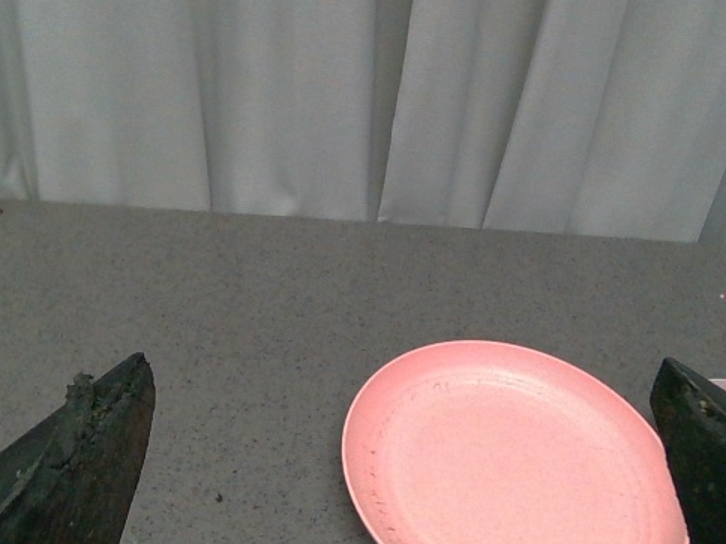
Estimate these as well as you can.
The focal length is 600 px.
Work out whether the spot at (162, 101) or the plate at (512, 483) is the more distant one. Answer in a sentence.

Of the spot at (162, 101) and the plate at (512, 483), the one with the larger depth is the spot at (162, 101).

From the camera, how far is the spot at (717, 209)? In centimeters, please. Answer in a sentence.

From the viewpoint of this photo, the spot at (717, 209) is 73.8 cm away.

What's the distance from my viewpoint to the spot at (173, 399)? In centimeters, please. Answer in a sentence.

Relative to the camera, the spot at (173, 399) sits at a depth of 45.3 cm.

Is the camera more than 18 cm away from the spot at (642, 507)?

yes

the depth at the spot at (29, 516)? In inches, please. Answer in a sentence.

The spot at (29, 516) has a depth from the camera of 2.6 in.

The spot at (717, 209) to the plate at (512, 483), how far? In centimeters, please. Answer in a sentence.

The Euclidean distance from the spot at (717, 209) to the plate at (512, 483) measures 51.6 cm.

